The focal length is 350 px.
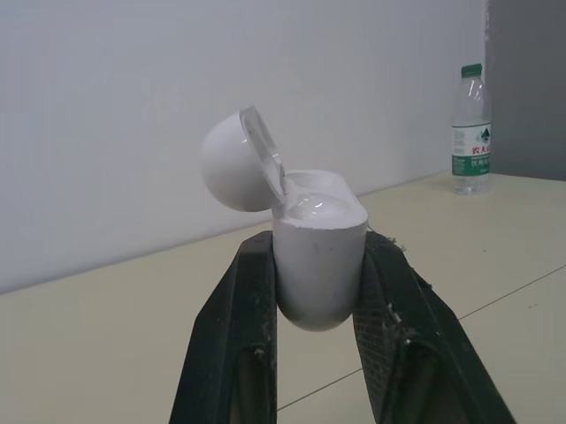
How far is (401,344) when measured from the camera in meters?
0.060

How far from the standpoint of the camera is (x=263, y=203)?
2.90 inches

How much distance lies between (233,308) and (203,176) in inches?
1.08

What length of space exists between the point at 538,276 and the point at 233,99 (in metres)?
0.479

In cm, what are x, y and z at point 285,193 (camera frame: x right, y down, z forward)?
(0.0, -0.4, 7.8)

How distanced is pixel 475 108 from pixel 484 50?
0.929 ft

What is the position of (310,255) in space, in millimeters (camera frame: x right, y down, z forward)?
(6, 9, 72)

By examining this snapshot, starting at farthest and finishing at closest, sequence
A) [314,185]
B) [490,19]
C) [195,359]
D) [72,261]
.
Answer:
[490,19]
[72,261]
[314,185]
[195,359]

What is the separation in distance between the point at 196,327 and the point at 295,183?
39mm

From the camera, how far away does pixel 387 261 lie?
0.242ft

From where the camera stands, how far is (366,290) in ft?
0.248

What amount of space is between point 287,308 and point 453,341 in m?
0.034

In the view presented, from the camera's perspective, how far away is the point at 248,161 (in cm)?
6.7

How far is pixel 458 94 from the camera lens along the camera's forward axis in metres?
0.592

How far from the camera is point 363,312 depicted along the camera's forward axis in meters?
0.077

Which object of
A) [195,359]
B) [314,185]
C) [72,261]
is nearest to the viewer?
[195,359]

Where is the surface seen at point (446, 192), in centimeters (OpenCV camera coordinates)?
(30.6, -3.8, 65.3)

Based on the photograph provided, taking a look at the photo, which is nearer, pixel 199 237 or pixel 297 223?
pixel 297 223

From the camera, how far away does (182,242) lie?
600 mm

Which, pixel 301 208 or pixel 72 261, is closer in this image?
pixel 301 208

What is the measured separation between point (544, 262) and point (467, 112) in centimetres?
31.0

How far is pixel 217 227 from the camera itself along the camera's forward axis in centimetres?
61.7

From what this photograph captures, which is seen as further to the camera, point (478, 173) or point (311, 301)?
point (478, 173)
